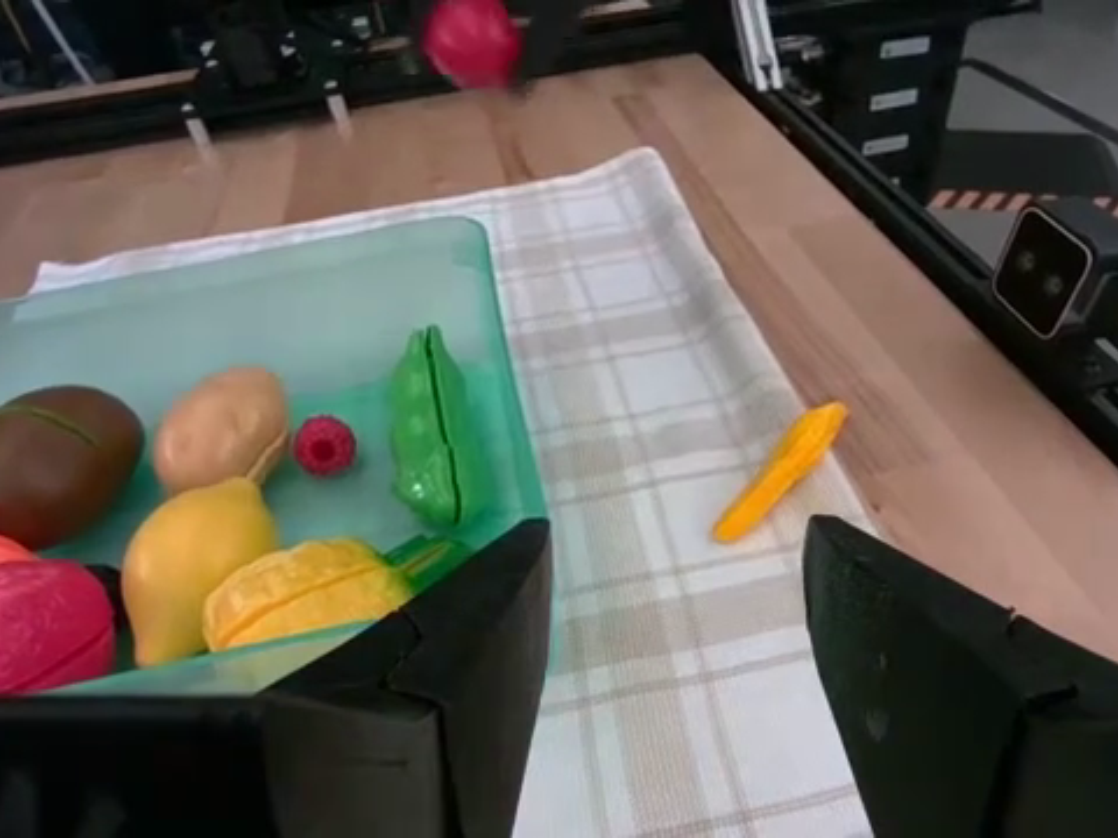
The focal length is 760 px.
Prompt: If a robot asked for the leftmost of the produce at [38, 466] and the red cherry at [464, 54] picked the produce, did it make a mistake?
Response: no

Prompt: If a tracker's offset is estimated x minus true x (rightward positive), and it put the estimate on the green pod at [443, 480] when the truth was the produce, is the offset positive or negative?
Response: positive

